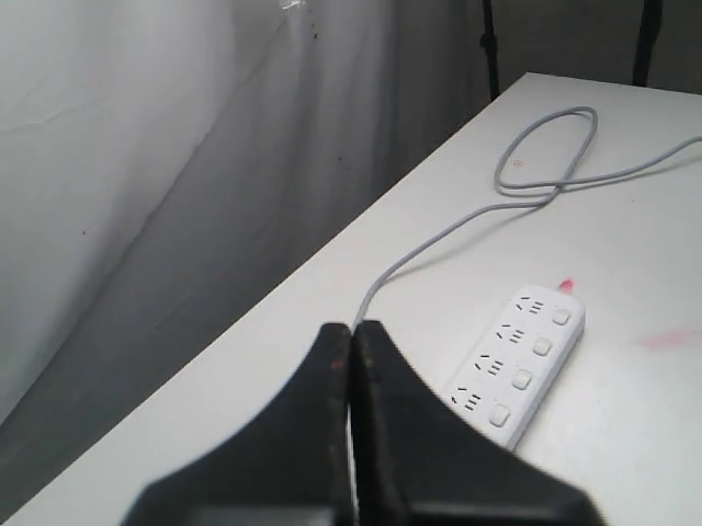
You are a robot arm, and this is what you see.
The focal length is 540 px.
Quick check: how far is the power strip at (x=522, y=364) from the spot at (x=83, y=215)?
59.2 cm
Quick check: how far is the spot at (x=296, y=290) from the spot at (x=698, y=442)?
43.3 cm
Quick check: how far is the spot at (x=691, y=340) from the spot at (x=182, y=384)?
51.7 cm
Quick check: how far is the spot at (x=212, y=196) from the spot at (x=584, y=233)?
57.1 cm
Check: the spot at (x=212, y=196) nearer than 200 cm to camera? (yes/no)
yes
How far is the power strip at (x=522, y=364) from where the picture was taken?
48.5 cm
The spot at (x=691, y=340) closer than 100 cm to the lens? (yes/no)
yes
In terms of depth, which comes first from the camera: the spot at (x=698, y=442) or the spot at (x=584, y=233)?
the spot at (x=698, y=442)
